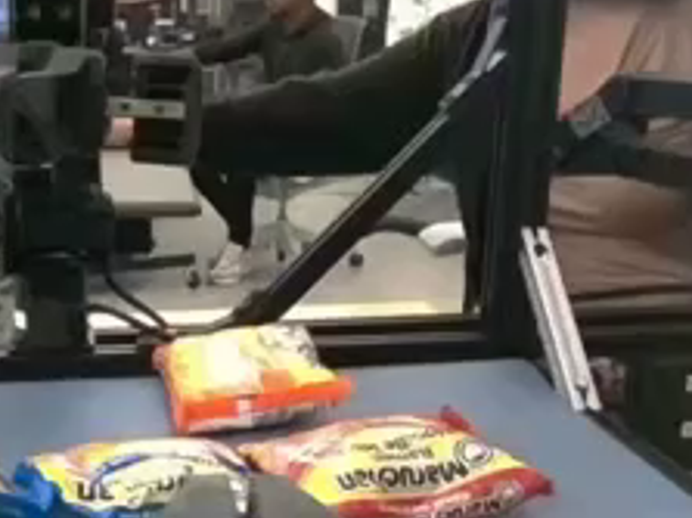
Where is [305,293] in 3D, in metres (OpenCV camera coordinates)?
(-0.034, 0.027, 0.789)

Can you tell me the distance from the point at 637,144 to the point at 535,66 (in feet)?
0.47

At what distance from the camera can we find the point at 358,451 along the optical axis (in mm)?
563

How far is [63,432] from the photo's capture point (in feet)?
2.04

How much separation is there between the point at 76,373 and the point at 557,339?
352 millimetres

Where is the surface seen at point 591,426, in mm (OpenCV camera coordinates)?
(156, 111, 694)

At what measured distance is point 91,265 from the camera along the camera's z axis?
756mm

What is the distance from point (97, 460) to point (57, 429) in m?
0.14

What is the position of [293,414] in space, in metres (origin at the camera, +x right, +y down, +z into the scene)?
(-0.038, 0.105, 0.680)

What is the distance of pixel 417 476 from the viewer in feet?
1.81

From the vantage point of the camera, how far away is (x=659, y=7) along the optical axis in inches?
38.35

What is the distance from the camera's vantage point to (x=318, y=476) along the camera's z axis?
1.759 feet

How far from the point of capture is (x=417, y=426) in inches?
23.48

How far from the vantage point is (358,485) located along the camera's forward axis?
53.4 cm

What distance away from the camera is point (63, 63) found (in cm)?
54.7

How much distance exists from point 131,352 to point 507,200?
0.30m
